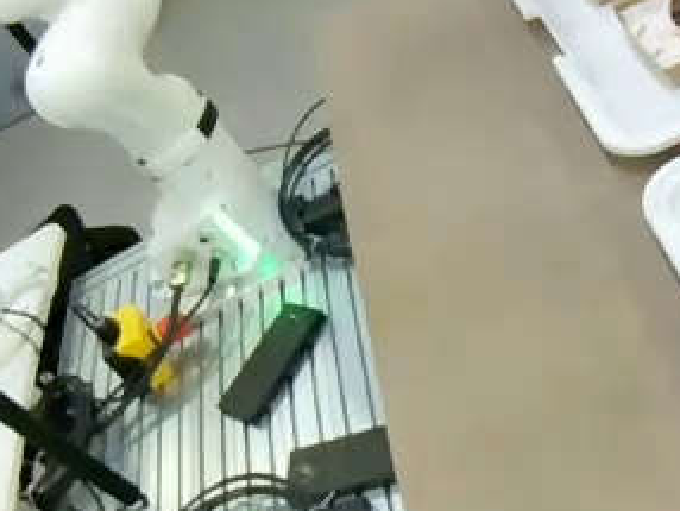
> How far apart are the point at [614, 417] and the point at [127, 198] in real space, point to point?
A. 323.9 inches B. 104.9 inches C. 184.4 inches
B
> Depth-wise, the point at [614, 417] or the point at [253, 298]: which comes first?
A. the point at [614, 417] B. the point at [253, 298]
A
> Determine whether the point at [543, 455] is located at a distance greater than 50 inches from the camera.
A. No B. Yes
A
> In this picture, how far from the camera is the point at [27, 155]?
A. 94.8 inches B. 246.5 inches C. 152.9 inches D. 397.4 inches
C
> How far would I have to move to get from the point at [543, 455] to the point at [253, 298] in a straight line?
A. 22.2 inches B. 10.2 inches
A
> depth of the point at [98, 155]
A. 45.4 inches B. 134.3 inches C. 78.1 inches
B
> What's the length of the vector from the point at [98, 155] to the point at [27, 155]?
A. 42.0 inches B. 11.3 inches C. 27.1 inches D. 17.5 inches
C
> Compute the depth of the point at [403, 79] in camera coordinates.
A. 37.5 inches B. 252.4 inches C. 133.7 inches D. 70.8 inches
A
